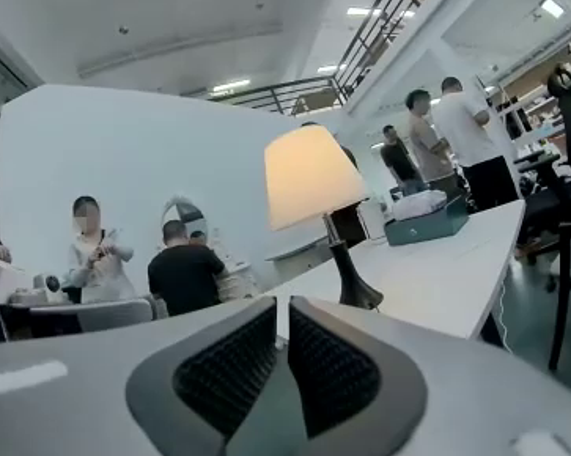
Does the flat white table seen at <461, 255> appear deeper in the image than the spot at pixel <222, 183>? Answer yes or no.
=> No.
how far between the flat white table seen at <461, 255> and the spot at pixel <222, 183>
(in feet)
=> Approximately 7.4 ft.
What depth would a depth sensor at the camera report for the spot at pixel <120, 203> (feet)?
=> Depth: 6.8 ft.
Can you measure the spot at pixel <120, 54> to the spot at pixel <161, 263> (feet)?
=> Around 17.0 ft, point to point.
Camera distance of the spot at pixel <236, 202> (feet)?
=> The depth is 7.9 ft.
